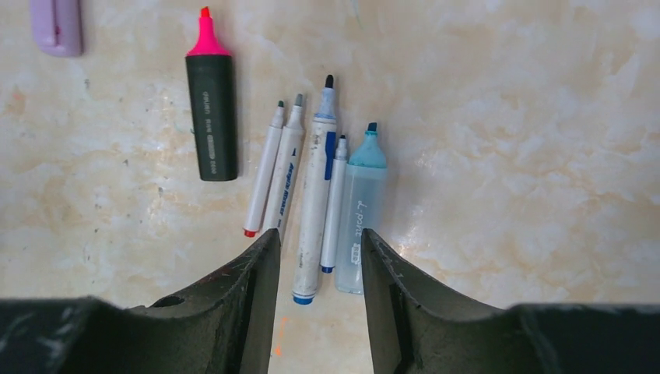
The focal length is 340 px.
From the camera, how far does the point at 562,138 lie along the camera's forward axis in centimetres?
18.5

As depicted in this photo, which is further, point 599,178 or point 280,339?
point 280,339

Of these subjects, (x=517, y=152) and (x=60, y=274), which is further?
(x=60, y=274)

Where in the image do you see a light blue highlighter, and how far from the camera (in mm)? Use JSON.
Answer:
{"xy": [362, 202], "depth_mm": 194}

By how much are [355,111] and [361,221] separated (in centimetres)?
6.5

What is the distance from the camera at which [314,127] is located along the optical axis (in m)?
0.191

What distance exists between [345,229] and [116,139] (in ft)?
0.541

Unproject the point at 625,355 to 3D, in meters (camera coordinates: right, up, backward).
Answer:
(0.028, -0.016, -0.032)

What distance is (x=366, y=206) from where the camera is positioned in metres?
0.194

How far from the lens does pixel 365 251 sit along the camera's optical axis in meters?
0.128

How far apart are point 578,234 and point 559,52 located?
0.338 ft

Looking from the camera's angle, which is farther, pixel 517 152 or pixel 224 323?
pixel 517 152

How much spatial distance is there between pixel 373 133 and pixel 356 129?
0.048 feet

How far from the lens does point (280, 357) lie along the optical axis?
0.772 feet

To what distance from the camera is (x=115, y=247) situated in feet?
0.784

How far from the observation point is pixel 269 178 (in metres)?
0.206

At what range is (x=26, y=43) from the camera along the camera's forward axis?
8.68 inches

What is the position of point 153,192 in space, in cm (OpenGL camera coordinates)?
(-12.0, -0.2, -22.7)
